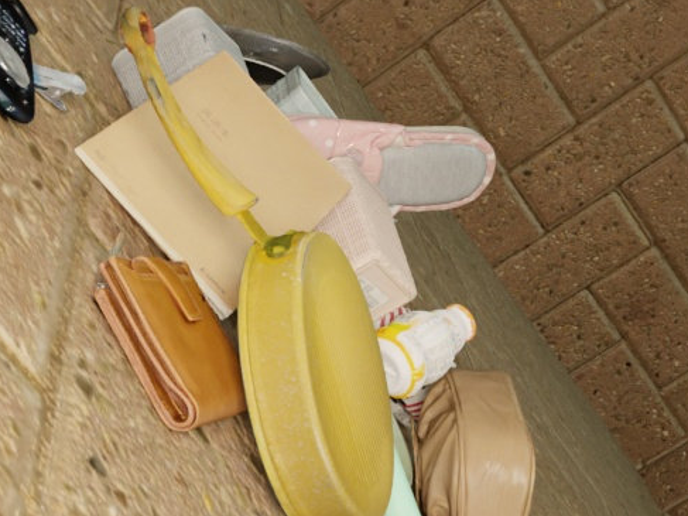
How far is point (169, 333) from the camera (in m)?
0.749
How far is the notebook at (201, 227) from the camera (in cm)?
93.3
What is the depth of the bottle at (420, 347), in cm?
110.2
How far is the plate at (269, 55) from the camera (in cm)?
125.8
